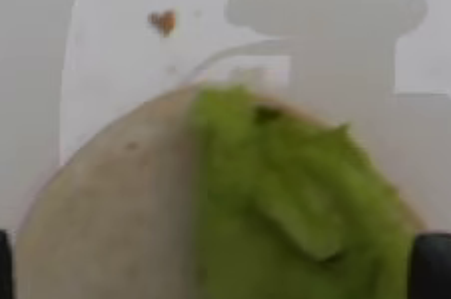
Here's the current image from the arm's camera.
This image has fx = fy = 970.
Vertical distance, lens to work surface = 20.2 cm
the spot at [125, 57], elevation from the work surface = 0.0 cm
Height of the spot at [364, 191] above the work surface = 1.6 cm
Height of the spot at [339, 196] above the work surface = 1.7 cm
